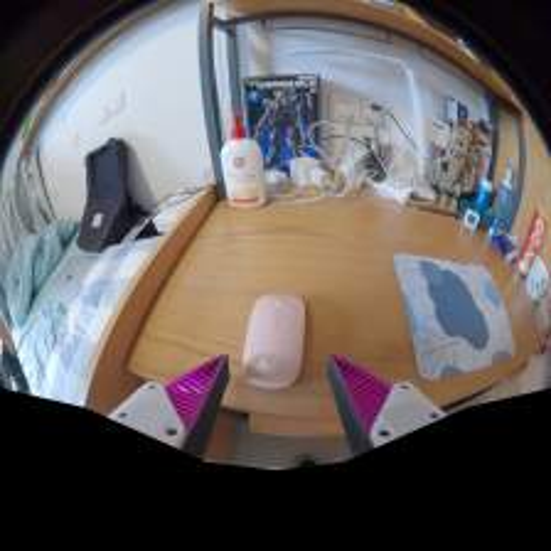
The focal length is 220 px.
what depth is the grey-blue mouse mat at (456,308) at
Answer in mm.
233 millimeters
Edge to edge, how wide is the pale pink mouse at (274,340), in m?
0.058 meters
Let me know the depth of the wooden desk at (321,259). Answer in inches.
12.7 inches
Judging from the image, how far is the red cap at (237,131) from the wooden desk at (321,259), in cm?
28.1 centimeters
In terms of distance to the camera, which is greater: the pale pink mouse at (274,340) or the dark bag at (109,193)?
the dark bag
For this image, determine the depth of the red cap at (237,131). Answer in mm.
331 millimeters
